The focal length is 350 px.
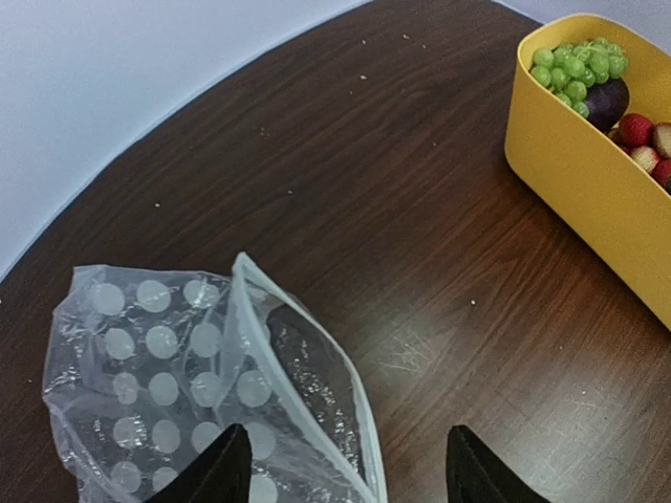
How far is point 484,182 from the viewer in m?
0.304

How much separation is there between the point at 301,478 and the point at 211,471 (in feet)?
0.626

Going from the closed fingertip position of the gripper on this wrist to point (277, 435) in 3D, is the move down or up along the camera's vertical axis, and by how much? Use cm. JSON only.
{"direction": "down", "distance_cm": 7.6}

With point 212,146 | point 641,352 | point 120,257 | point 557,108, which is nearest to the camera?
point 557,108

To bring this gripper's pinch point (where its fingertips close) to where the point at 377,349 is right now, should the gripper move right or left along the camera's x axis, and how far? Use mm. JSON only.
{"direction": "right", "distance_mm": 24}

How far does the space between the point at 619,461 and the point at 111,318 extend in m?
0.430

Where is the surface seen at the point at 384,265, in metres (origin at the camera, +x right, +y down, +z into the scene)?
(0.032, 0.003, 0.284)

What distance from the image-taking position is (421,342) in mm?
255

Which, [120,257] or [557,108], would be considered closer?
[557,108]

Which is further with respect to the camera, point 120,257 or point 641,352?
point 120,257

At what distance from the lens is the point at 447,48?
1.299 ft

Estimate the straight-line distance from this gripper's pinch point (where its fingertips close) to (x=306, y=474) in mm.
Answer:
167

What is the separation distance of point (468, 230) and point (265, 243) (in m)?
0.176

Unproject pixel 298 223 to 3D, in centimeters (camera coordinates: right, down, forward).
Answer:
(-4.1, -3.4, 31.0)

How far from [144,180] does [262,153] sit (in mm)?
153

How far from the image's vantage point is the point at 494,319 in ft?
0.833

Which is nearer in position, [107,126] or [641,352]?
[641,352]

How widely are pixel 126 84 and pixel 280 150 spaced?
245 millimetres

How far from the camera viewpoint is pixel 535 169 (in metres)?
0.261

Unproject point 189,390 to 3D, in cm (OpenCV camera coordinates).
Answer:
(-12.8, 10.6, 26.0)

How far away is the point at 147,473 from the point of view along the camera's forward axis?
0.232m

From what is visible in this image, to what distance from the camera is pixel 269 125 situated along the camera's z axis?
1.209 feet

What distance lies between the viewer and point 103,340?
0.248m

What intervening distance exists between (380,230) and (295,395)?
163mm

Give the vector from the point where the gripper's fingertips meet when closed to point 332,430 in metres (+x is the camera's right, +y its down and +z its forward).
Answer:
(-0.009, 0.068, 0.141)

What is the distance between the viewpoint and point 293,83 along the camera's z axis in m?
0.396

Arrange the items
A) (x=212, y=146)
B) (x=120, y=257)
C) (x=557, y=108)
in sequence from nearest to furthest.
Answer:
1. (x=557, y=108)
2. (x=120, y=257)
3. (x=212, y=146)
